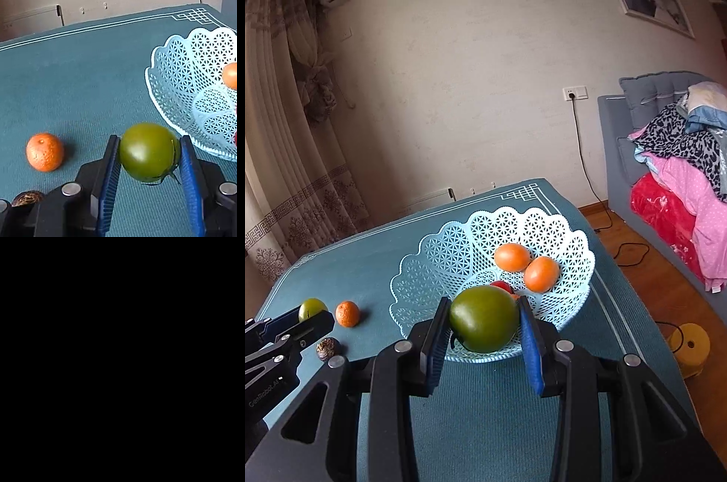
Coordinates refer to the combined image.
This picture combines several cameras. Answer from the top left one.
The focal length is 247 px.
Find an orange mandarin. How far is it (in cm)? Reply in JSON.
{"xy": [44, 152], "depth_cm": 21.5}
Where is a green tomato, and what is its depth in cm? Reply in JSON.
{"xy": [149, 156], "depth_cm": 10.3}
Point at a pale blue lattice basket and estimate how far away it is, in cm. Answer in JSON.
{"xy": [183, 75], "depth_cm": 31.5}
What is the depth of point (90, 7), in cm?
138.6
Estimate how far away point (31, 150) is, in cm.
21.5
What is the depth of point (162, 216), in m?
0.195
